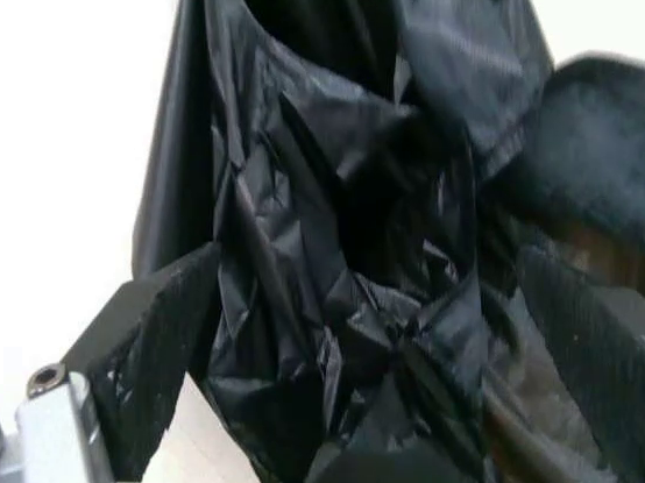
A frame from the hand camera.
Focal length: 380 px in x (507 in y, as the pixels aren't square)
1. How far is point [169, 477] from me, looking through this camera?
about 0.304m
2. How far is point [170, 482] from me, looking through this camera?
about 0.306m
3. How far is point [151, 85] from me, looking through this camera?
about 0.223m
4. How far is point [226, 57] from me, looking through this camera?
about 0.177m
5. How far is point [101, 7] from me, looking through this camera?
about 0.206m
6. How far is point [210, 16] from me, looking through this camera?
about 0.177m
7. Estimate how far point [151, 85] lies from point [196, 23] in the physical scene.
about 0.058m
